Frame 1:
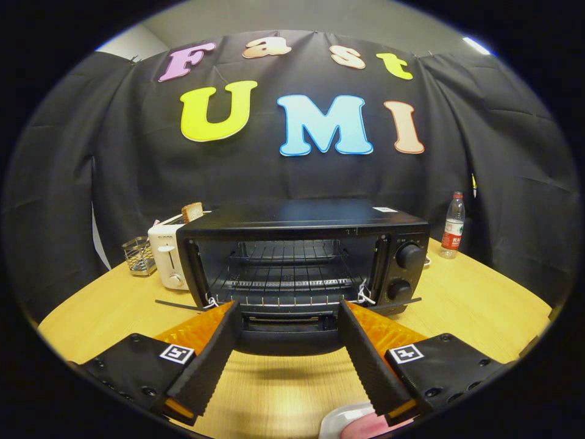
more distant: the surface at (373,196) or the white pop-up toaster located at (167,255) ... The surface at (373,196)
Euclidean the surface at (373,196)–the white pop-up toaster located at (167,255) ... 69.2 centimeters
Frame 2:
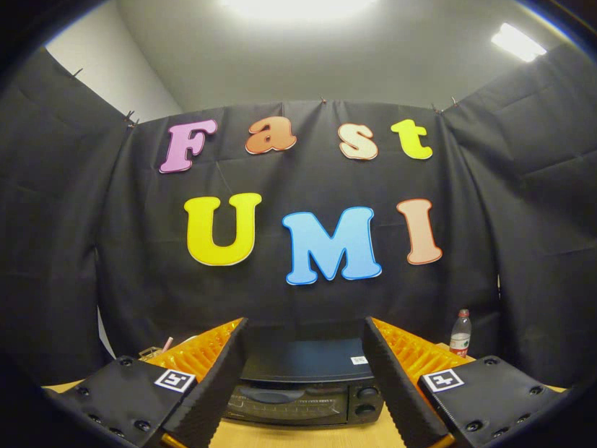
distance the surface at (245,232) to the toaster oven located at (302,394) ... 67.4 centimeters
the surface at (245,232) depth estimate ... 87.0 centimeters
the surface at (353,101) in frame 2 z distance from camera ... 118.5 centimeters
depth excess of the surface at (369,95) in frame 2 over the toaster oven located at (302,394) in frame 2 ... 203.3 centimeters
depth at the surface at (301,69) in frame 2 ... 208.8 centimeters
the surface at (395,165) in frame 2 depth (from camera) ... 98.6 centimeters
